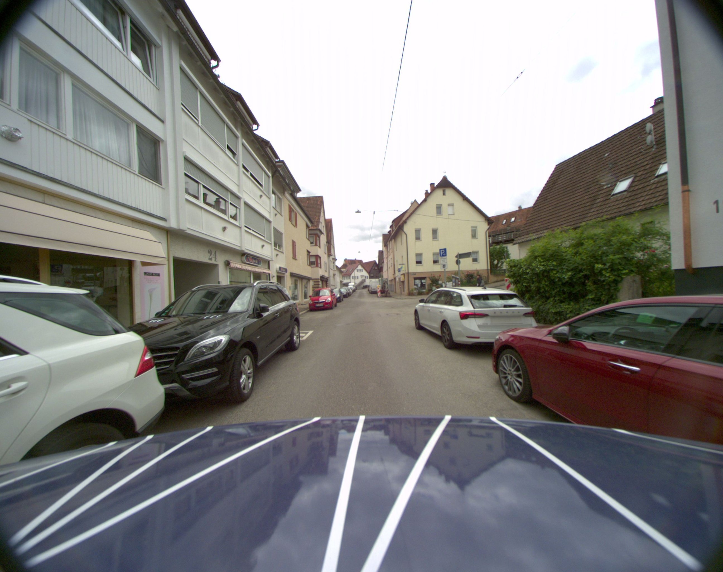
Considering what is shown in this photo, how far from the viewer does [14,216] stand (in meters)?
3.76

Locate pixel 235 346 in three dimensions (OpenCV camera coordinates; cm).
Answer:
(-198, 90, 394)

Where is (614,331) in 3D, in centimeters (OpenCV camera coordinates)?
(212, 36, 214)

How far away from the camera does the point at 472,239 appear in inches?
1227

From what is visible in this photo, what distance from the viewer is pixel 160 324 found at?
13.9 feet

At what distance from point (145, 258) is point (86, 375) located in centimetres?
508

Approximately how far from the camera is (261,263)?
1447cm

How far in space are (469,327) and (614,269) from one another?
352 cm

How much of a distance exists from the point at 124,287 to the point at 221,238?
429cm

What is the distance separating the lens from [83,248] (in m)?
4.49

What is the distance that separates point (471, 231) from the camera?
31181 mm

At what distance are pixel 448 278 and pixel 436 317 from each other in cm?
2609

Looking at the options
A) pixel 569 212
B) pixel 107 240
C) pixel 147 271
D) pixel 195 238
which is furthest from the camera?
pixel 569 212

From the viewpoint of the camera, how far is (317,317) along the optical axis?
47.9 ft

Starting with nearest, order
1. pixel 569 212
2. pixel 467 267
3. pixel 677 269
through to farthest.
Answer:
pixel 677 269
pixel 569 212
pixel 467 267

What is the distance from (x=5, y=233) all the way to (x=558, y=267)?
1119 centimetres

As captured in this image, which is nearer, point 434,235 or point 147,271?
point 147,271

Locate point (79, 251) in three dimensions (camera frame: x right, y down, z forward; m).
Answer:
(-4.90, -0.65, 4.39)

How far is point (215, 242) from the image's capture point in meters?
9.43

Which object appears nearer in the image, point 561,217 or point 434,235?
point 561,217

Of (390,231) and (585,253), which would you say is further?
(390,231)

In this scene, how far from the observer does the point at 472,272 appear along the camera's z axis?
31109 mm

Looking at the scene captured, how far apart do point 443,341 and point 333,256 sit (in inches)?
1876
